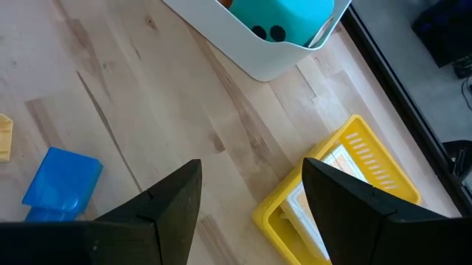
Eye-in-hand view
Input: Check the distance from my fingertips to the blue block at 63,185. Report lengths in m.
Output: That's about 0.134 meters.
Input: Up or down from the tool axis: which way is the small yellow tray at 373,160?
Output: You'd move down.
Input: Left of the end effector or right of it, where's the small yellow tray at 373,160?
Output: Hmm, right.
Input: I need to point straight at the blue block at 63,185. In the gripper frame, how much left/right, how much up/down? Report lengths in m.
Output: It's 0.124 meters left and 0.033 meters down.
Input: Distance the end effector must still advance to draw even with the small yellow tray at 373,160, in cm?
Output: The small yellow tray at 373,160: 13.2 centimeters.
